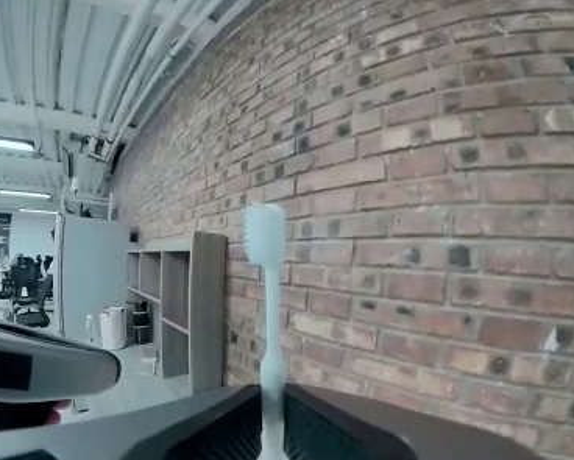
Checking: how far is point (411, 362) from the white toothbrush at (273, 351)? 0.398 metres
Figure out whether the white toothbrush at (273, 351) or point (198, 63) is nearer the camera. The white toothbrush at (273, 351)
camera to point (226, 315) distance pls 0.754 metres
